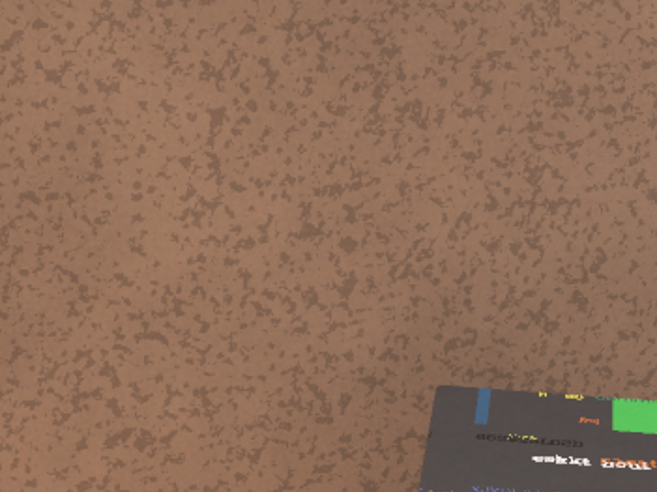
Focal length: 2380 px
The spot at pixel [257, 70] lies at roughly 0.372 meters from the camera.
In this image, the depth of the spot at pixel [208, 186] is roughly 0.376 meters.
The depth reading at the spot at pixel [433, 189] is 0.389 meters.
